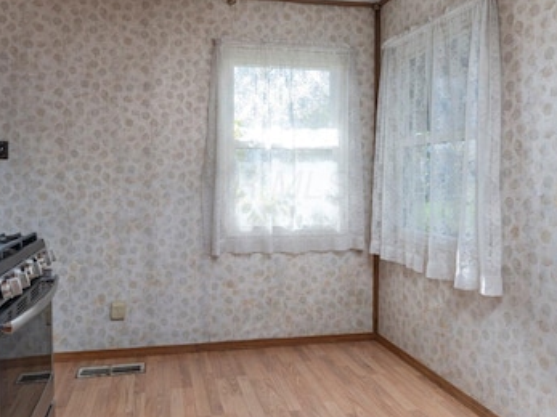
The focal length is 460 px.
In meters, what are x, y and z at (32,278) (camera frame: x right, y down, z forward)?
(-0.89, 0.25, 1.59)

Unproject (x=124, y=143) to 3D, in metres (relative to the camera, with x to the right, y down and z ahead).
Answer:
(-1.03, -0.43, 2.93)

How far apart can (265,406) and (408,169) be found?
5.32 ft

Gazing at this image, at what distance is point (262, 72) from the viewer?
10.1 ft

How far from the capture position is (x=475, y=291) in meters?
2.47

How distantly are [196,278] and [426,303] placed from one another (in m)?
1.49

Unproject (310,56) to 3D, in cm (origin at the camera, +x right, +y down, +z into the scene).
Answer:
(22, -107, 316)

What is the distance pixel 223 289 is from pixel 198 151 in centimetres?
98

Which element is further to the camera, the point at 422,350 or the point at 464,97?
the point at 422,350

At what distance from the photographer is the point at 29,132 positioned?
9.10 ft

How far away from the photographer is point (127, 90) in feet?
9.53

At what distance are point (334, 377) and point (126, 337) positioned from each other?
138cm

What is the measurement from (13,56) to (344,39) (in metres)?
2.25

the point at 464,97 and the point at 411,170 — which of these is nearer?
the point at 464,97

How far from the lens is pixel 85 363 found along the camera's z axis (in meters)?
2.91

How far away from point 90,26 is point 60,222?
1.29 m

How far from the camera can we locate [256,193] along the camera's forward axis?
3.13 meters

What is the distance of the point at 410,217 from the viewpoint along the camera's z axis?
2.89m

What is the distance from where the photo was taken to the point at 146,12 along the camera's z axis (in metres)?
2.91

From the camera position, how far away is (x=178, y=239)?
3.08 metres
